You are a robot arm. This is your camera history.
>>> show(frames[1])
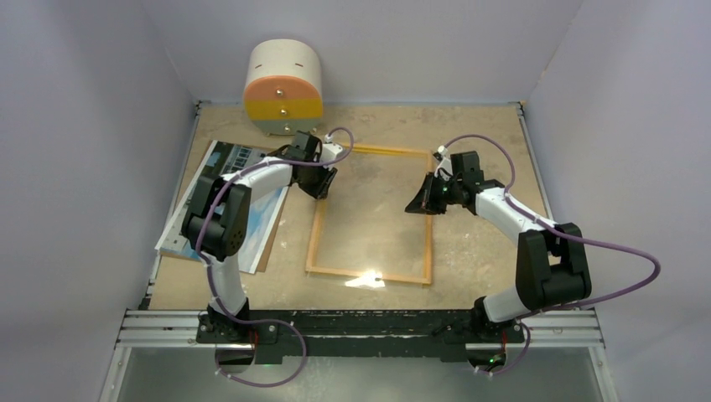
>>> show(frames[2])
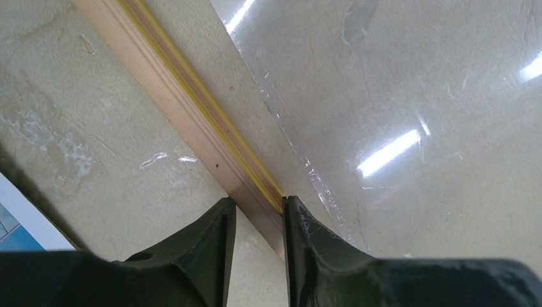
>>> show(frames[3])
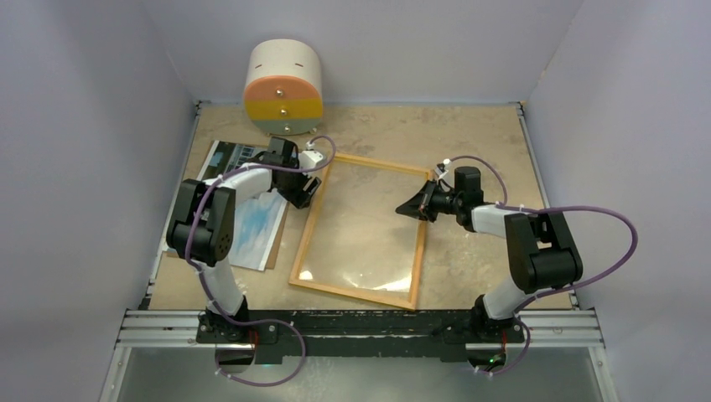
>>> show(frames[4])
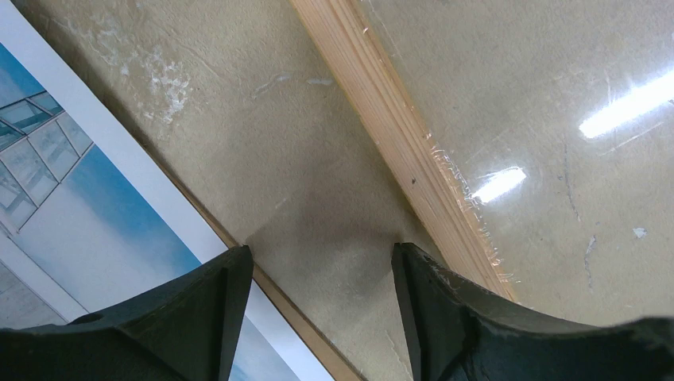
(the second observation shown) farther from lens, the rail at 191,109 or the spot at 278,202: the spot at 278,202
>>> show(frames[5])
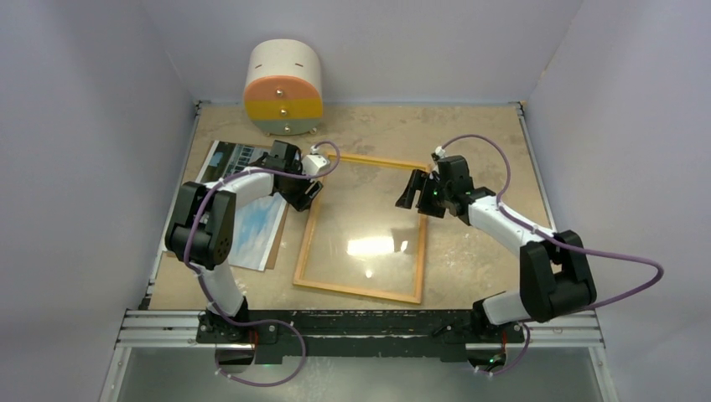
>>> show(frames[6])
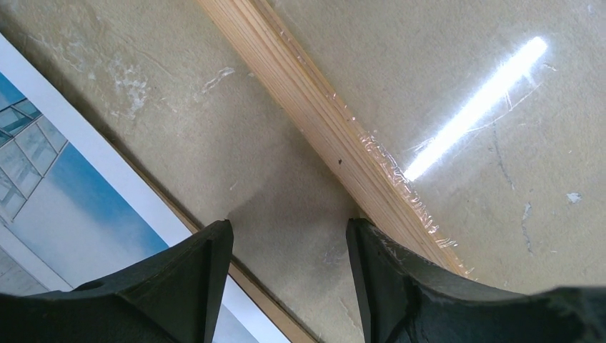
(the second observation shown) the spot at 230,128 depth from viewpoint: 145mm
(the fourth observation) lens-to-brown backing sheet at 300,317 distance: 163mm
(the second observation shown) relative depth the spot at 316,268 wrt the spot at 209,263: -29mm
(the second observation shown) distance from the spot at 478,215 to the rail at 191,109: 190mm
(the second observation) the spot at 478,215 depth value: 179mm
